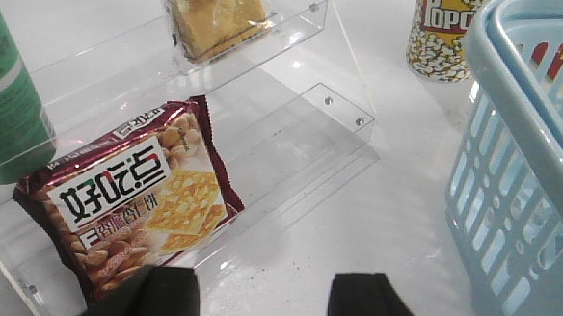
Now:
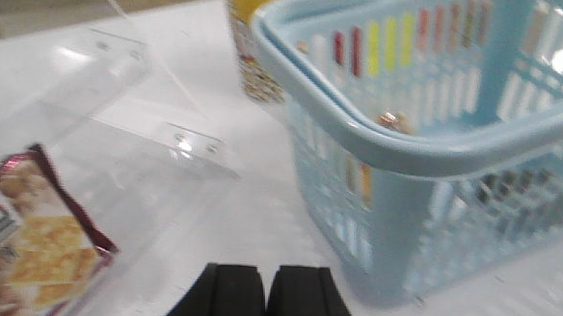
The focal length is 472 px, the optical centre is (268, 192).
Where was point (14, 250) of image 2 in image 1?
[157, 199]
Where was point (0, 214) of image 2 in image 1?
[153, 163]
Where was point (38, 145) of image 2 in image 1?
[201, 98]
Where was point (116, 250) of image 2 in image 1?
[241, 209]
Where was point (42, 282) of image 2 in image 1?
[173, 231]
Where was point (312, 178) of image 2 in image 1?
[472, 195]
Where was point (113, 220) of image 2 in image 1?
[243, 173]
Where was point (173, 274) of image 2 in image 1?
[293, 249]
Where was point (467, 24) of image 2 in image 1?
out of view
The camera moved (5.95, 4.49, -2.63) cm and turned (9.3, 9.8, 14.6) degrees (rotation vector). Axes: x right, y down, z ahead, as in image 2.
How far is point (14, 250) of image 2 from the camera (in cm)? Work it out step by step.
Same point in image 1: (157, 199)
Lens distortion: small
Without the rotation = (157, 199) rotated by (-9.3, -9.8, -14.6) degrees = (81, 320)
Parallax in y = 320 − 250 = 70 px
Pixels from centre = 320 − 192 = 128 px
Depth = (focal length × move down − pixels from centre × move ahead) / parallax = (472 × 4.49 − 128 × (-2.63)) / 70 = (2119.28 − (-336.64)) / 70 = 2455.92 / 70 = 35.1 cm
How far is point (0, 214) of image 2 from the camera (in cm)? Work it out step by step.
Same point in image 1: (153, 163)
Lens distortion: small
Without the rotation = (153, 163) rotated by (-9.3, -9.8, -14.6) degrees = (68, 283)
Parallax in y = 283 − 214 = 69 px
Pixels from centre = 283 − 192 = 91 px
Depth = (focal length × move down − pixels from centre × move ahead) / parallax = (472 × 4.49 − 91 × (-2.63)) / 69 = (2119.28 − (-239.33)) / 69 = 2358.61 / 69 = 34.2 cm
